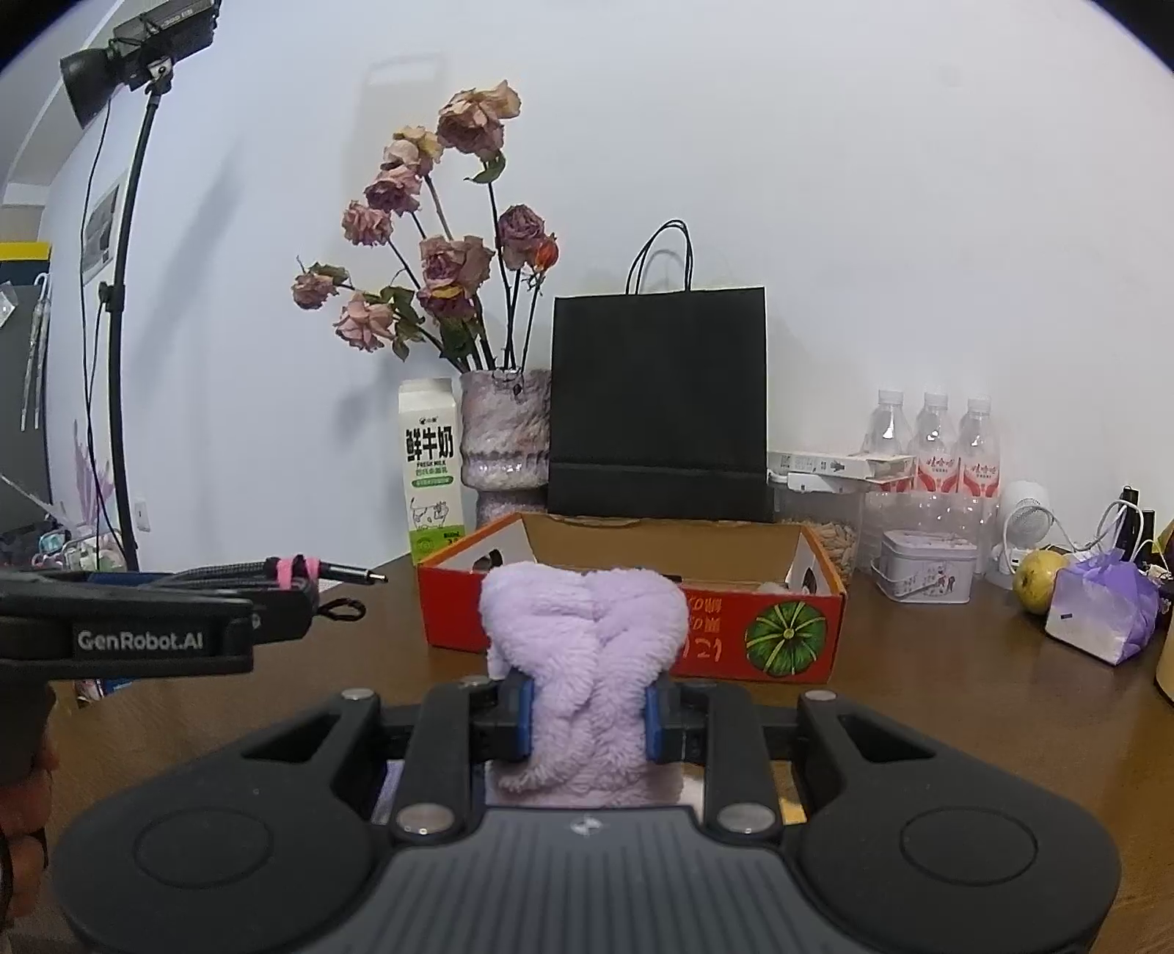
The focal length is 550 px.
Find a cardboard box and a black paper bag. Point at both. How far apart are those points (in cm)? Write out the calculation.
Cardboard box: pixel (743, 634), depth ≈ 36.6 cm
Black paper bag: pixel (658, 382), depth ≈ 58.2 cm
Gap across the image ≈ 23.6 cm
Depth gap = 58.2 − 36.6 = 21.6 cm
Distance = √(gap across the image² + depth gap²) = √(23.6² + 21.6²) = 32.0 cm
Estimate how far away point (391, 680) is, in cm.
38.0
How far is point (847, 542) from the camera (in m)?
0.555
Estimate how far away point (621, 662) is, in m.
0.111
